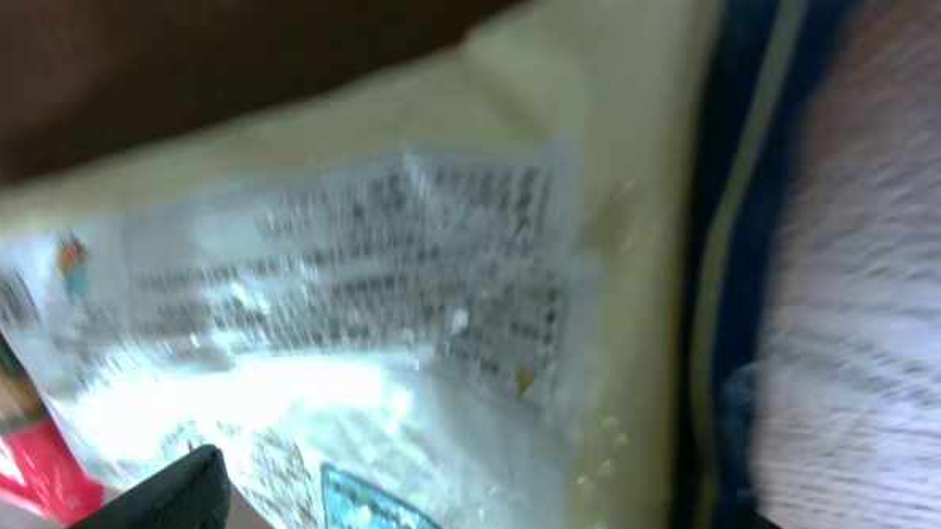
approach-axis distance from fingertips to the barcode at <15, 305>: 107 millimeters
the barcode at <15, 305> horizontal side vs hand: Left
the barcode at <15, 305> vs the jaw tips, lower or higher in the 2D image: Higher
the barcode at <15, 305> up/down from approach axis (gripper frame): Down 20 millimeters
